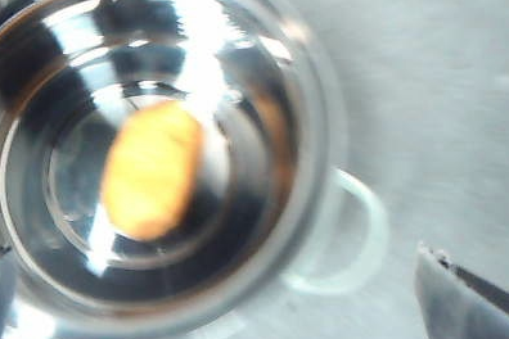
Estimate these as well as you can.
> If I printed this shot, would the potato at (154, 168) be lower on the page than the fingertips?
Nope.
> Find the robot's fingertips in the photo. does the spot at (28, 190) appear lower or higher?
Higher.
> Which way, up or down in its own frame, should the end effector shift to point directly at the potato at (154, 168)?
Down.
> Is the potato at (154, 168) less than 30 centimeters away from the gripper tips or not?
Yep.
